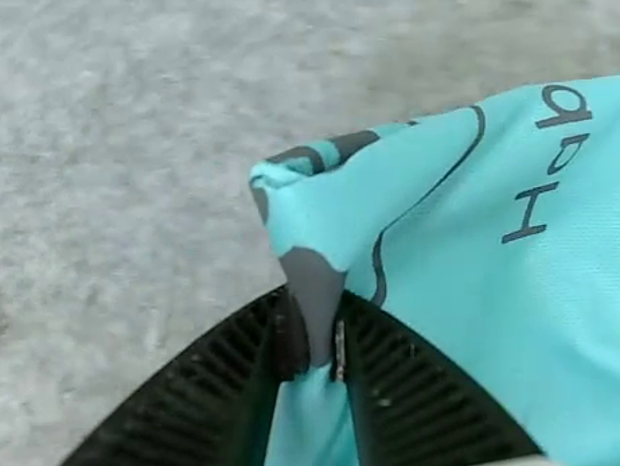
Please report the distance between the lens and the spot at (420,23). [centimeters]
24.9 cm

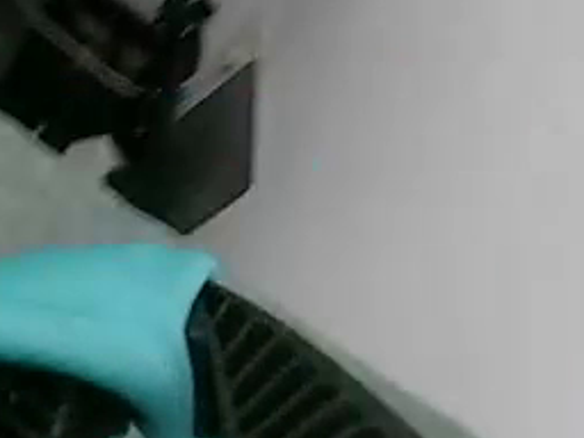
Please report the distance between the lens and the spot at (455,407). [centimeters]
78.3 cm

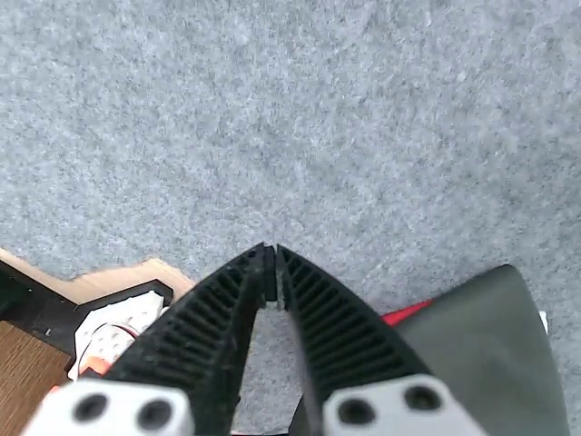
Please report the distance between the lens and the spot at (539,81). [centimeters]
20.9 cm

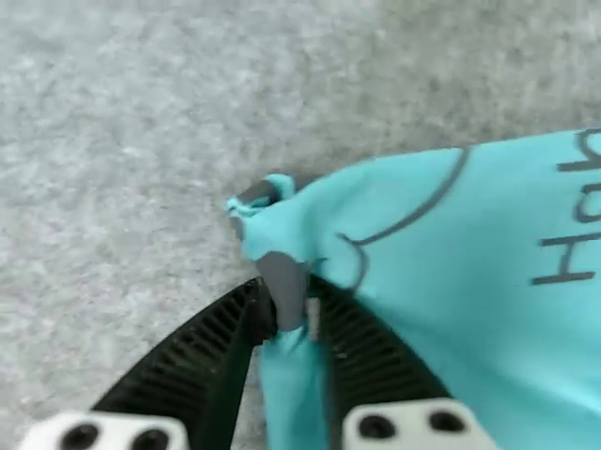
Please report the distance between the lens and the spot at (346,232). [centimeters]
11.3 cm

